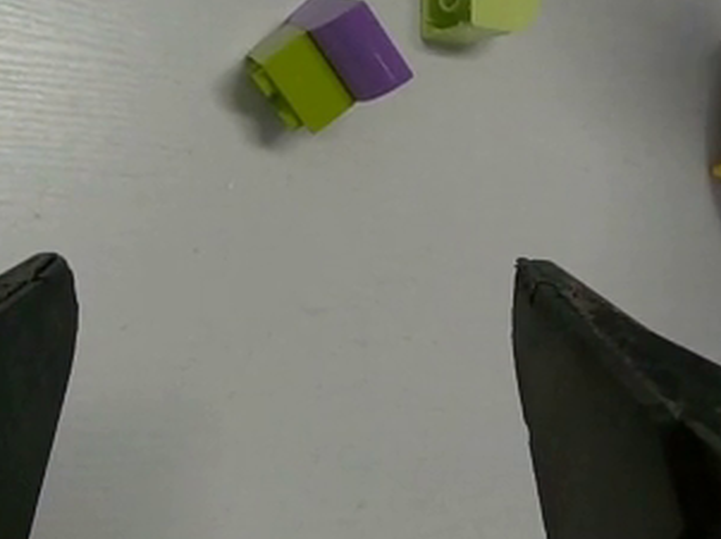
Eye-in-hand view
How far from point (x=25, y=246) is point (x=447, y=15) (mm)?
192
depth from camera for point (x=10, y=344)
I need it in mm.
119
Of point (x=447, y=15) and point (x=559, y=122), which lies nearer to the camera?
point (x=447, y=15)
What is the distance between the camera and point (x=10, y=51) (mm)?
289
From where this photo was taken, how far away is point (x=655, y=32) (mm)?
483
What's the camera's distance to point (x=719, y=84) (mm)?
517
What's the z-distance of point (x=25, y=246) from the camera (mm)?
295
